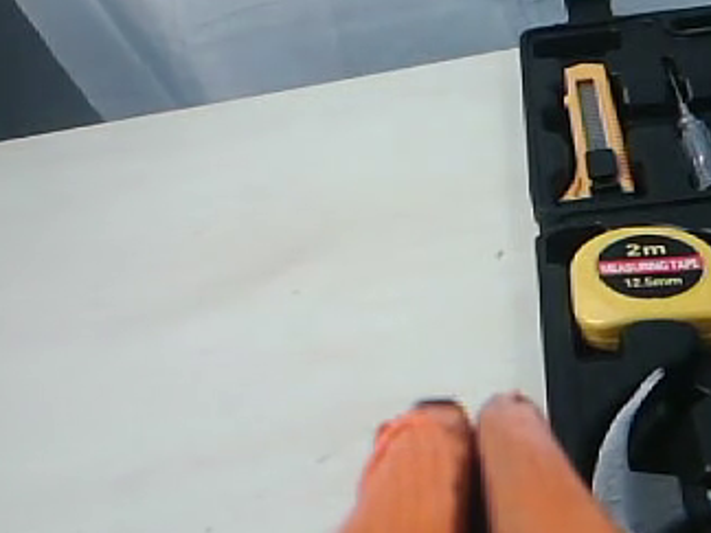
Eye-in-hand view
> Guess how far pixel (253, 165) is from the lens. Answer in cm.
61.3
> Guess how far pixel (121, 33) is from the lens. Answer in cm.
74.5
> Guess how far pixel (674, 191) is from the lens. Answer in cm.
45.6
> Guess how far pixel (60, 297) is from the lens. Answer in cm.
54.0
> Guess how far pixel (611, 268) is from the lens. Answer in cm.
40.8
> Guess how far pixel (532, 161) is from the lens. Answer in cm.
49.5
